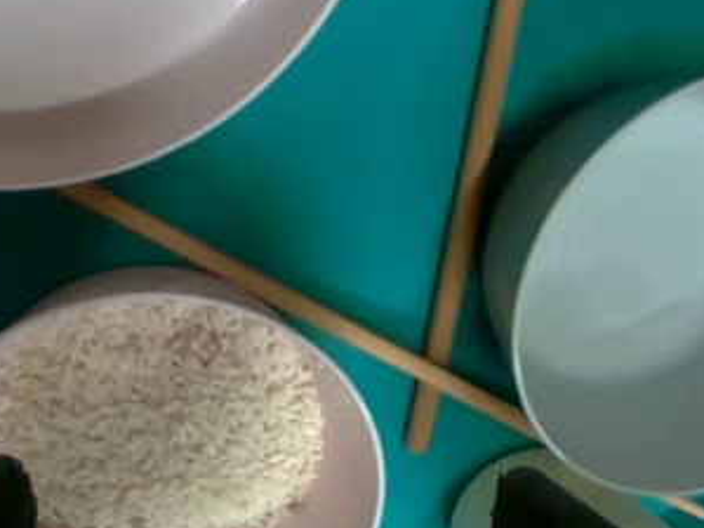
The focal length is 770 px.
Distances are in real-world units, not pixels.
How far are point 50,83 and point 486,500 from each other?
188 mm

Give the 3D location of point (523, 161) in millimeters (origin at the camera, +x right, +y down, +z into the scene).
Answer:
(47, -29, 219)

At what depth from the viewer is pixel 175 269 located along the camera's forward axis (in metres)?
0.21

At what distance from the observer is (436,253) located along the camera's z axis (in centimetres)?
23.3

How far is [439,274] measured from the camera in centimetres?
23.6

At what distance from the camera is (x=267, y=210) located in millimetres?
215

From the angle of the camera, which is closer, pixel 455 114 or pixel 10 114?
pixel 10 114

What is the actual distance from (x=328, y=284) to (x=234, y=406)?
0.04 m

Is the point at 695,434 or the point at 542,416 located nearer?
the point at 542,416

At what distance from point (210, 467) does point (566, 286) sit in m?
0.12

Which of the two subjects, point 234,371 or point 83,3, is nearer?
point 83,3

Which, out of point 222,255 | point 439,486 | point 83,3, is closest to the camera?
point 83,3

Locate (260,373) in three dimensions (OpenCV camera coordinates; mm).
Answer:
(-27, 31, 219)

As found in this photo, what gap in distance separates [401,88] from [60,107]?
9.1 cm

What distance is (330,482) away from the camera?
22.4 centimetres

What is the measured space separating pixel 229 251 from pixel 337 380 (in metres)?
0.05

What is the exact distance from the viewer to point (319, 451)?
0.23m

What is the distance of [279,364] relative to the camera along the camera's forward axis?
0.22m

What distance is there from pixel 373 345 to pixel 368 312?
11 millimetres

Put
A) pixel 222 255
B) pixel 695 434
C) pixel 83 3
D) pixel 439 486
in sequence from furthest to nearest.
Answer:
pixel 439 486, pixel 695 434, pixel 222 255, pixel 83 3

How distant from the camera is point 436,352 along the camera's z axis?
0.789 ft

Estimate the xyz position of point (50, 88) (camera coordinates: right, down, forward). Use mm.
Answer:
(-76, -44, 184)

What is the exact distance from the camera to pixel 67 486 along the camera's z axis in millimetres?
217
